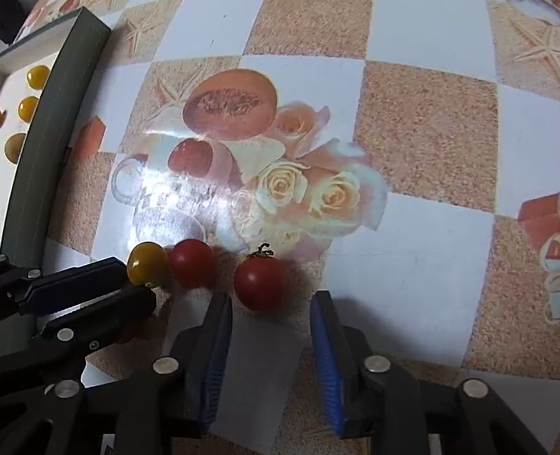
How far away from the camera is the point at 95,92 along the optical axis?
0.648 feet

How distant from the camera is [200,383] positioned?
0.245 feet

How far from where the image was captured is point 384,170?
0.133 metres

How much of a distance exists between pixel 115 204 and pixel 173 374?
0.128 m

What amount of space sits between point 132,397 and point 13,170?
0.829ft

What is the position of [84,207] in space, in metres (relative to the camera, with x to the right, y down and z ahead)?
(-0.122, -0.012, 0.181)

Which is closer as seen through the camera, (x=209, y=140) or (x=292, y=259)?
(x=292, y=259)

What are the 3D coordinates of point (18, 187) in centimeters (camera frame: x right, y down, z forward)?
(-16.4, -2.4, 16.1)

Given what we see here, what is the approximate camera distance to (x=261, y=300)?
126 millimetres

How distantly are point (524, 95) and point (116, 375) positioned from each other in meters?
0.255

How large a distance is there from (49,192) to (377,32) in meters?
0.225

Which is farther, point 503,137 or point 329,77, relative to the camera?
point 329,77

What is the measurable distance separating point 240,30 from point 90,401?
0.623 ft

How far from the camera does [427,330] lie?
4.65 inches

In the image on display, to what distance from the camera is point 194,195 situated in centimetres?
15.7

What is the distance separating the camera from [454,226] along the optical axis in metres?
0.121

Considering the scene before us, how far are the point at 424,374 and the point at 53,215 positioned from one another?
0.772ft

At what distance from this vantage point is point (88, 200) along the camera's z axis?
0.181m

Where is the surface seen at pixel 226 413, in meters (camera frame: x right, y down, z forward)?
(-0.024, 0.086, 0.135)

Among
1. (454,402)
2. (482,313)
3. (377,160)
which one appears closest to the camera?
(454,402)

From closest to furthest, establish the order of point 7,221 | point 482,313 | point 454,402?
1. point 454,402
2. point 482,313
3. point 7,221

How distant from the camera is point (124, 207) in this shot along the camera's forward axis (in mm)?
170

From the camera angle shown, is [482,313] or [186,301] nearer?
[482,313]
